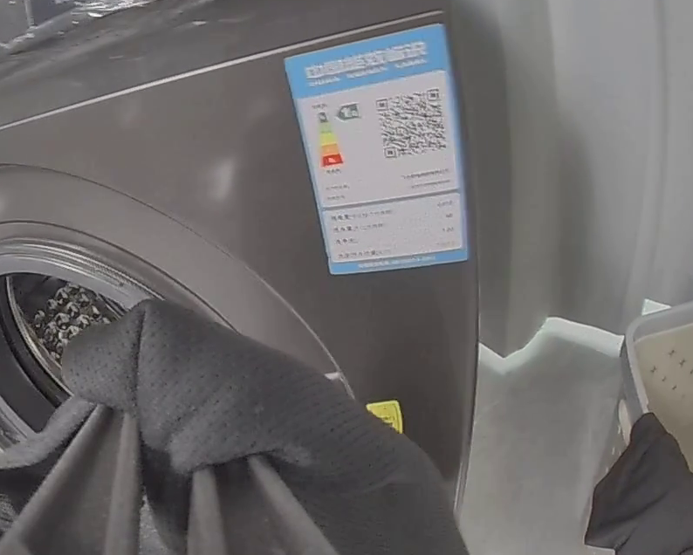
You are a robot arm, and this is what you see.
Looking at this photo, what's the depth of the spot at pixel column 383, row 59? No need to be exact.
Answer: 18 cm
Tell me the distance from the camera to the spot at pixel column 290, row 98. No need to be exact.
Answer: 19 cm
In terms of depth, which comes first from the camera: the spot at pixel column 116, row 1 or the spot at pixel column 545, row 99?
Answer: the spot at pixel column 116, row 1
Compute the norm of the vector from the spot at pixel column 116, row 1 to the spot at pixel column 290, row 98. No need to be exact.
Answer: 9 cm
Compute the depth of the spot at pixel column 44, row 16 in camera coordinates. No need to be exact.
Answer: 16 cm
how far is the spot at pixel column 372, row 272 from the spot at pixel column 446, row 141 in real life
No need to be exact.
Answer: 7 cm
Depth estimate for the spot at pixel column 372, row 272, please. No need to be exact.
Answer: 24 cm
Q: distance between the spot at pixel column 383, row 59 and the spot at pixel column 545, row 99? No need to be exact.
Answer: 67 cm
